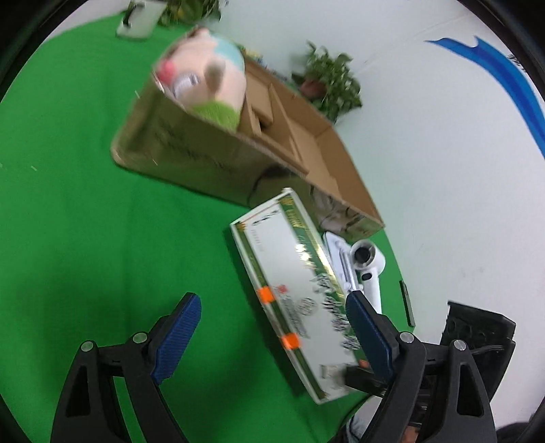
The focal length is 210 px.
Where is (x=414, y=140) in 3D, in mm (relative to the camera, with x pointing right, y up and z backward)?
(672, 456, -768)

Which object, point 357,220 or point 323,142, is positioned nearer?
point 357,220

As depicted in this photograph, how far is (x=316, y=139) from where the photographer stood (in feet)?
1.938

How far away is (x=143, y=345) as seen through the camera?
0.064 m

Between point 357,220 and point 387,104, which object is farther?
point 387,104

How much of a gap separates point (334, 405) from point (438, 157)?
100.1 cm

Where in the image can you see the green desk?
(85,211)

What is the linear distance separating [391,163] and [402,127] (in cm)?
21.3

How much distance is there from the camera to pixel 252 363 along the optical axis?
18.0 cm

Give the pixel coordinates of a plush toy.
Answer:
[211, 82]

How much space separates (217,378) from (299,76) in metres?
1.426

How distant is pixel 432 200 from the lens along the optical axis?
711 millimetres

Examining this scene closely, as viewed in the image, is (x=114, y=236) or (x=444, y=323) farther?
(x=444, y=323)

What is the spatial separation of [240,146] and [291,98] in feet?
1.503

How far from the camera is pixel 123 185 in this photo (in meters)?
0.166

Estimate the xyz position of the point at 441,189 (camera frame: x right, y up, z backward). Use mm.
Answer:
(725, 200, -682)

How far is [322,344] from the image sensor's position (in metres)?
0.179

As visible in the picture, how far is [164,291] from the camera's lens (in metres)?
0.157

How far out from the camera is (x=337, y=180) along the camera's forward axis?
0.507 m
